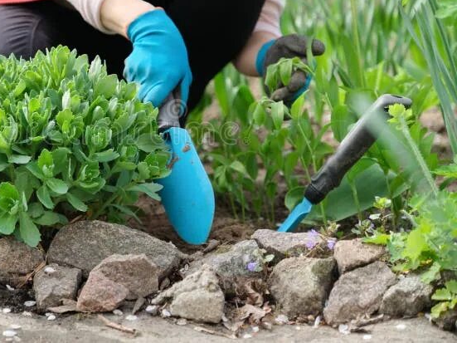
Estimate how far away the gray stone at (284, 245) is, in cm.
236.0
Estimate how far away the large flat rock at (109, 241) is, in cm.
236.5
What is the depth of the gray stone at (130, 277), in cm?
231.3
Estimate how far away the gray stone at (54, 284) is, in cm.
231.4
